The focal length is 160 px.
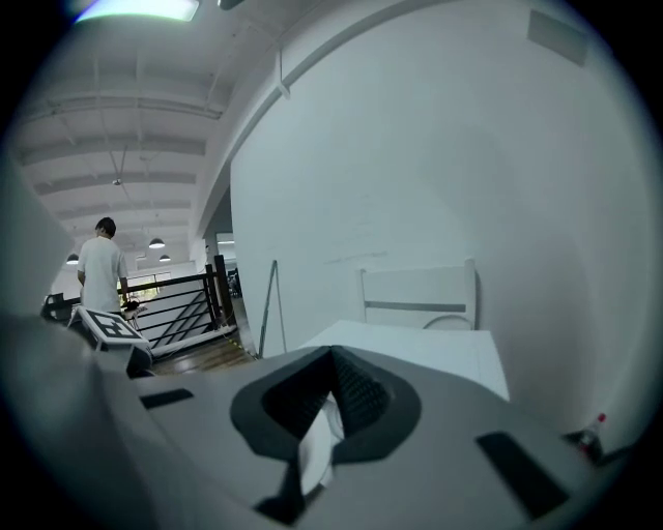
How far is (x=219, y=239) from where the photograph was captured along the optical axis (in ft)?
13.82

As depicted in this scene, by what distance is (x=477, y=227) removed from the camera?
31.4 cm

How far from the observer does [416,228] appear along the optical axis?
415 millimetres

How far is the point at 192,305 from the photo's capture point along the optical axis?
2.37 m

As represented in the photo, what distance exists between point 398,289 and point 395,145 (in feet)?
1.50

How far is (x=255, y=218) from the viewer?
1.01m

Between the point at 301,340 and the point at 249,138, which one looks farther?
the point at 249,138

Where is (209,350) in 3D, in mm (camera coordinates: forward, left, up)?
(1655, 1684, -1158)

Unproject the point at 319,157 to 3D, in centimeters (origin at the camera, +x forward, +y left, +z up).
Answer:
(59.7, 5.8, 46.8)

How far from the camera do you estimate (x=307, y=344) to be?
0.39m

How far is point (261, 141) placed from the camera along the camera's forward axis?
35.10 inches

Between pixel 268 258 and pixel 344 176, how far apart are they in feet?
2.20

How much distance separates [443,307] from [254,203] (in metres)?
1.21

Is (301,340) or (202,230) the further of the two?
(202,230)

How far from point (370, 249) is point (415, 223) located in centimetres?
16.9

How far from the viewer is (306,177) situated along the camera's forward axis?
26.04 inches

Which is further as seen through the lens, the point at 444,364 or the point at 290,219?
the point at 290,219
